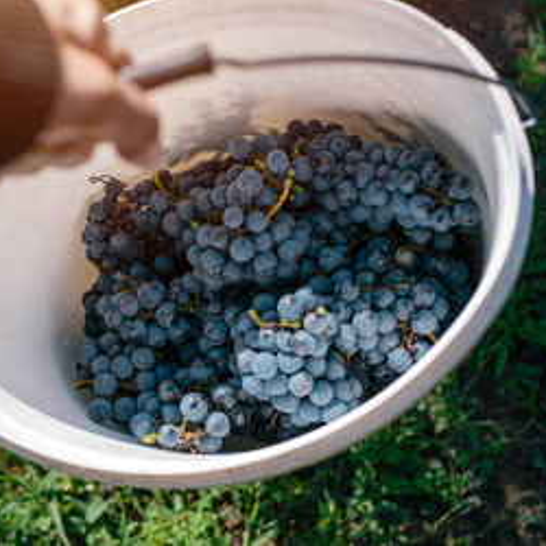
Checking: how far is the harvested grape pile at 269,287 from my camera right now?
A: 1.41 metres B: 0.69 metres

B: 0.69 metres

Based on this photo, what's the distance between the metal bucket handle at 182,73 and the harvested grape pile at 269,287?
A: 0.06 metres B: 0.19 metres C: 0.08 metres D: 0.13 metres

B: 0.19 metres

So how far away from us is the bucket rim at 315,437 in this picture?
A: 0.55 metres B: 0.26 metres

A: 0.55 metres

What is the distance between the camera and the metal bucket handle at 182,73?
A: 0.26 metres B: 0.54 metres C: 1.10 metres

B: 0.54 metres

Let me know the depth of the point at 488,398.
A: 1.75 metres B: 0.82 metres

B: 0.82 metres

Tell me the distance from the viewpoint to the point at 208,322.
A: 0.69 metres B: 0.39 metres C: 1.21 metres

A: 0.69 metres

